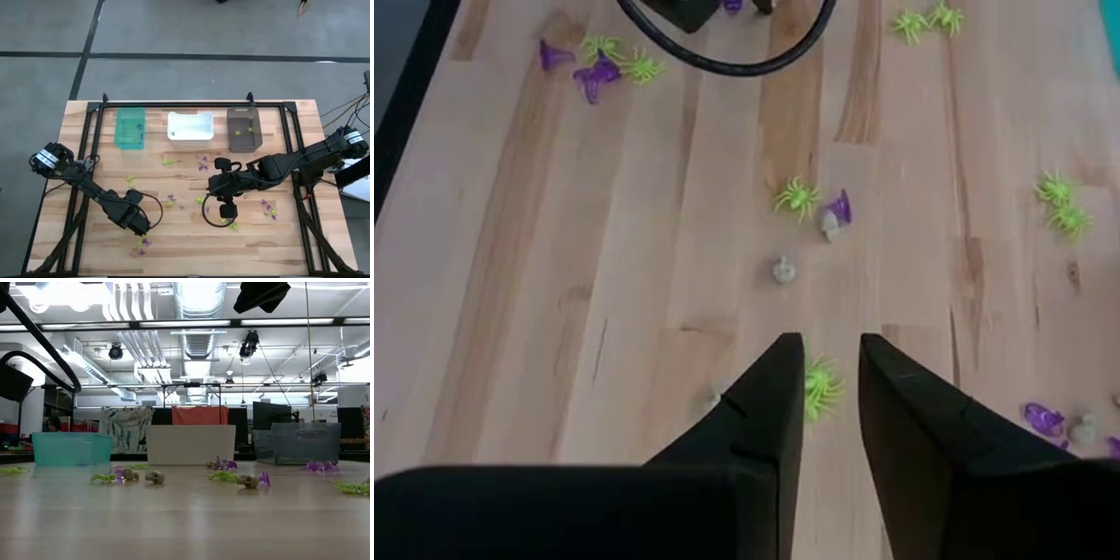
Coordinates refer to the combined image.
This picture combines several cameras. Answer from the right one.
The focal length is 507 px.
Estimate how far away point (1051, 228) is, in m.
0.338
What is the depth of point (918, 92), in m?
0.371
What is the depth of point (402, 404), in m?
0.277
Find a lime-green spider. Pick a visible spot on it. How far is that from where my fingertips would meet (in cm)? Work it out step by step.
Where the fingertips would meet: pixel (841, 361), depth ≈ 10.9 cm
Lime-green spider: pixel (819, 386), depth ≈ 28.9 cm
Ahead = object depth - fingertip depth = 28.9 - 10.9 = 18.0 cm
Right of the fingertips ≈ 0.5 cm
Down from the fingertips ≈ 4.5 cm
Straight-line distance = sqrt(ahead^2 + right^2 + down^2) = sqrt(18.0^2 + 0.5^2 + 4.5^2) = 18.6 cm
